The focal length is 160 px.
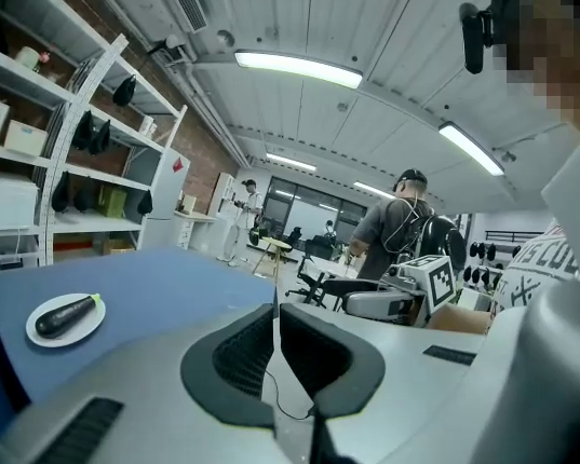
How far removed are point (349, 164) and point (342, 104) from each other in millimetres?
1556

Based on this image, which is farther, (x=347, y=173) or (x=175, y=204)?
(x=347, y=173)

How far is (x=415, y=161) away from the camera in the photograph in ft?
8.05

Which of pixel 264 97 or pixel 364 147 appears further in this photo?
pixel 364 147

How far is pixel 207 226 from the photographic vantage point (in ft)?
10.07

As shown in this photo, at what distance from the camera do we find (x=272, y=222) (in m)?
4.48

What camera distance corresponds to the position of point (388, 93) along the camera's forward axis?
1.31 meters

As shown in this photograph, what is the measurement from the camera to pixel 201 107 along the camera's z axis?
6.249 feet

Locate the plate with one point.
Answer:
[81,328]

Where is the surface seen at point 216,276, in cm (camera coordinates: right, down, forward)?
(-29.7, 18.7, 61.8)

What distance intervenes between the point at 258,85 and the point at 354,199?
367.9 cm

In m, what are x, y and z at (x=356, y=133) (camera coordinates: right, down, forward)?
(1.136, -1.610, 2.363)

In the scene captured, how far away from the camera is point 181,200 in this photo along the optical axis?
261.6cm

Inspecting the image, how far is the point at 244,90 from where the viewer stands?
6.343 feet

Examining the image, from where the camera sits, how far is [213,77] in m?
1.66

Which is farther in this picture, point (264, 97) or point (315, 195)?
point (315, 195)

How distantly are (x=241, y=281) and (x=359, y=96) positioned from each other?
2.37 metres

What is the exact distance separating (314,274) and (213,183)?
125.13 inches
